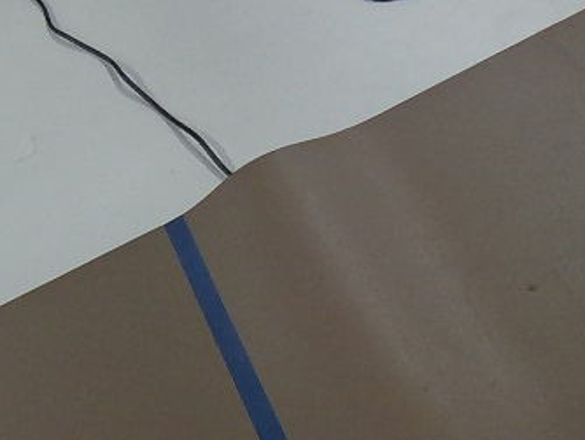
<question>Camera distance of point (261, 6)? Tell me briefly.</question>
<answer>The camera sees point (261, 6) at a depth of 24.0 inches.</answer>
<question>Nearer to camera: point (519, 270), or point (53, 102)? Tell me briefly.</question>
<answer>Out of point (519, 270) and point (53, 102), closest to the camera is point (519, 270).</answer>
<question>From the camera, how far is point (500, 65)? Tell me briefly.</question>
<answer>The camera is separated from point (500, 65) by 15.4 inches.</answer>
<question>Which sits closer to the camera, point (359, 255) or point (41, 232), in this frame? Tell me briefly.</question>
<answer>The nearer to the camera, of point (359, 255) and point (41, 232), is point (359, 255).</answer>
